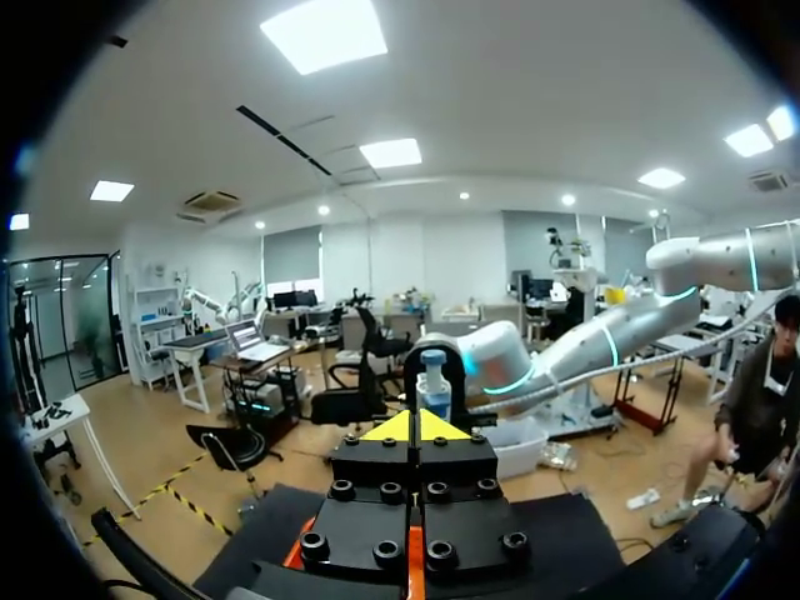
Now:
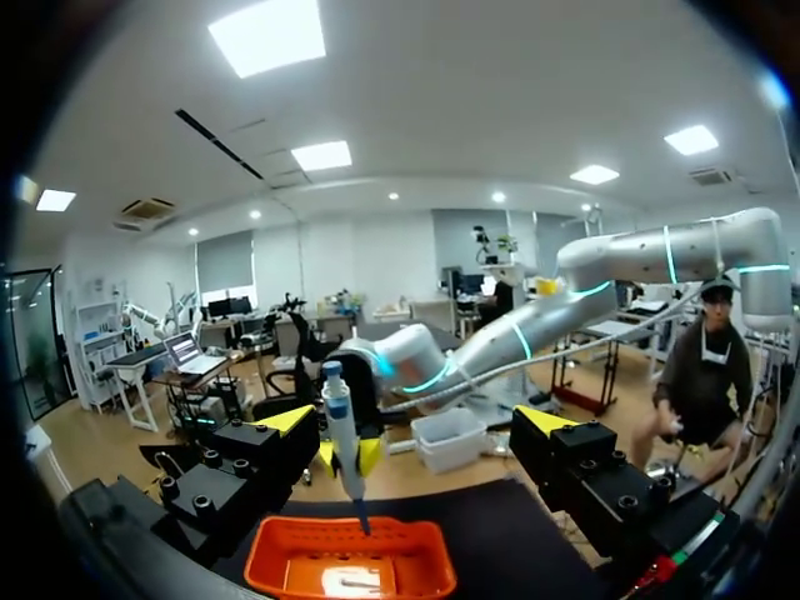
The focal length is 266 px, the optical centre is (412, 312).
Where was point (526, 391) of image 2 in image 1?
[589, 403]
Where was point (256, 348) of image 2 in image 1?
[321, 339]
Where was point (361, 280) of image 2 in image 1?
[431, 279]
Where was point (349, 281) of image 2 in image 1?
[418, 280]
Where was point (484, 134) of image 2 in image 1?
[553, 133]
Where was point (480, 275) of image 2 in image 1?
[550, 280]
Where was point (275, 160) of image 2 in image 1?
[343, 157]
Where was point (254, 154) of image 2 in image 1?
[321, 150]
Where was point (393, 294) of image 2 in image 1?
[462, 295]
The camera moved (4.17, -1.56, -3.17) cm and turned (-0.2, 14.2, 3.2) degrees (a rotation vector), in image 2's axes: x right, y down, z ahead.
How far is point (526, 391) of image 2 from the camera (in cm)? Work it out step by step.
Same point in image 1: (589, 403)
Lens distortion: too large to triangulate
Depth by eye ≈ 218.7 cm
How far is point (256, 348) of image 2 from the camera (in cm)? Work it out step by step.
Same point in image 1: (321, 339)
Lens distortion: too large to triangulate
Depth by eye ≈ 196.1 cm
